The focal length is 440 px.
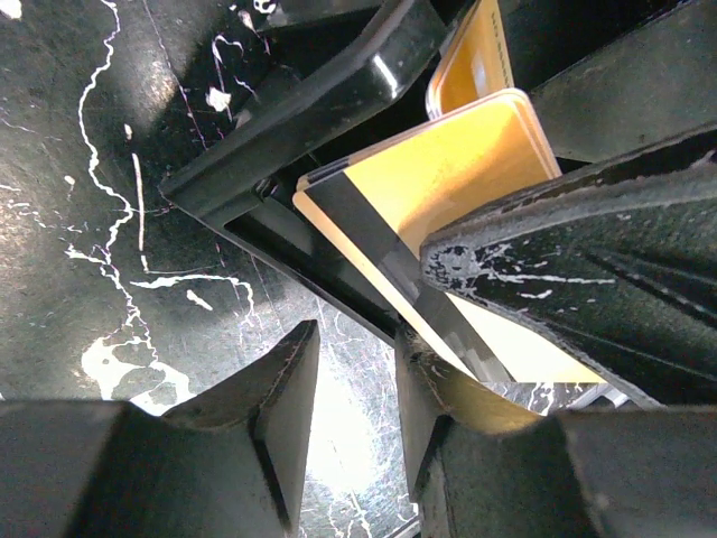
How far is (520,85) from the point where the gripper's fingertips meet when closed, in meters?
0.119

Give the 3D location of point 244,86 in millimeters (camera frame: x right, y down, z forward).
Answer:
(-34, -55, 129)

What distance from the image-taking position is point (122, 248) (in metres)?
0.130

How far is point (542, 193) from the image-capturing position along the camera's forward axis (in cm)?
7.3

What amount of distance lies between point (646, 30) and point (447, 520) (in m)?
0.112

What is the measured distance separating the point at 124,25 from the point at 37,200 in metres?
0.051

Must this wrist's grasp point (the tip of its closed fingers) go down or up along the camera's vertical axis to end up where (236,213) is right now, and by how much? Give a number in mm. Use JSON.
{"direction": "up", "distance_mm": 34}

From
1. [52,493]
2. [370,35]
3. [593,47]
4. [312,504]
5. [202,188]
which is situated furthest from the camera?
[312,504]

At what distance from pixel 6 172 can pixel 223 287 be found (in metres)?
0.066

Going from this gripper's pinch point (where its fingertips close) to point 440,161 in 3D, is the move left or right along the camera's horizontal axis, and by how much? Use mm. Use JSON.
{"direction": "right", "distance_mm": 18}

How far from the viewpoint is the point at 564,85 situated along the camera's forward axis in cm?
11.6

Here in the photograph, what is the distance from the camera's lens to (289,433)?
0.087 metres

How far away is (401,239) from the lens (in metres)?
0.104

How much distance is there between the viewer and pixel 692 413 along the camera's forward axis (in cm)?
3.4

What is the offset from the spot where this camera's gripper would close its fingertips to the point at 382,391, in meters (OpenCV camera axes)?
(0.013, 0.038, 0.061)

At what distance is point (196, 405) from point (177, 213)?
3.03 inches

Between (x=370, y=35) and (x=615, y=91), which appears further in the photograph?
(x=615, y=91)

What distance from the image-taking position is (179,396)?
0.158 metres

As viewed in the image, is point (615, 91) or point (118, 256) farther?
point (118, 256)

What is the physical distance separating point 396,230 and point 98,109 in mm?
85

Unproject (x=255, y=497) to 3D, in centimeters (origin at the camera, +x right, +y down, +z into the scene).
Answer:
(-1.5, 3.3, 6.3)

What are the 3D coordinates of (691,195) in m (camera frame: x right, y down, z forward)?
(0.042, -0.010, 0.055)

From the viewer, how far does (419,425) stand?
0.082m

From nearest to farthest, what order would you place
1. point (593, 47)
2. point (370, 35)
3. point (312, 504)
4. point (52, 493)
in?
point (52, 493) → point (370, 35) → point (593, 47) → point (312, 504)

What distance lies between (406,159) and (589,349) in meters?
0.051

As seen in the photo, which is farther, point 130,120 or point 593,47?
point 593,47

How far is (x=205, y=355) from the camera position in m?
0.157
